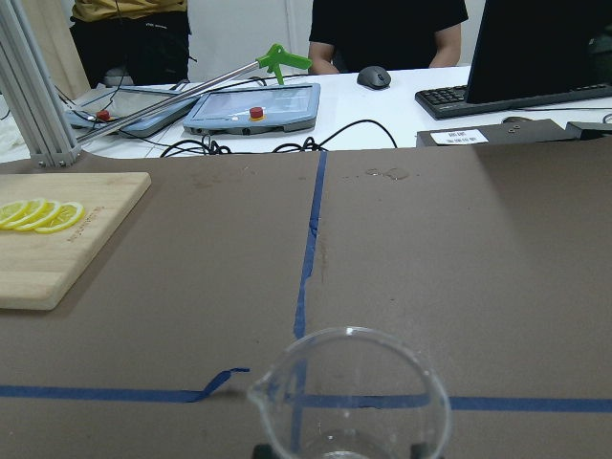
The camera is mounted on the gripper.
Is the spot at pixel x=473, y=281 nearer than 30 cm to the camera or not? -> No
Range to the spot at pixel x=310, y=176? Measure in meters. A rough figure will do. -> 0.59 m
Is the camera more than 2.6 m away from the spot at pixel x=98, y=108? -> No
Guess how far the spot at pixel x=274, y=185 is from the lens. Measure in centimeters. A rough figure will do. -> 58 cm
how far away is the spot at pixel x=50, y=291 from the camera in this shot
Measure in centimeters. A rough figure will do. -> 42 cm
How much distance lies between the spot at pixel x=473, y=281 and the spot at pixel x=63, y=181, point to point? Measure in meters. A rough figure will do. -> 0.53 m
